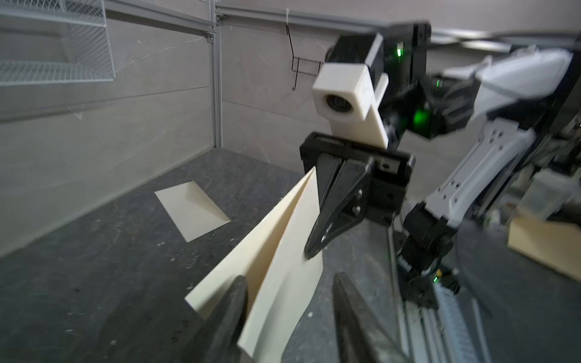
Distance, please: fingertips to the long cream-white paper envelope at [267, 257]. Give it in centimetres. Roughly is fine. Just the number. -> 2
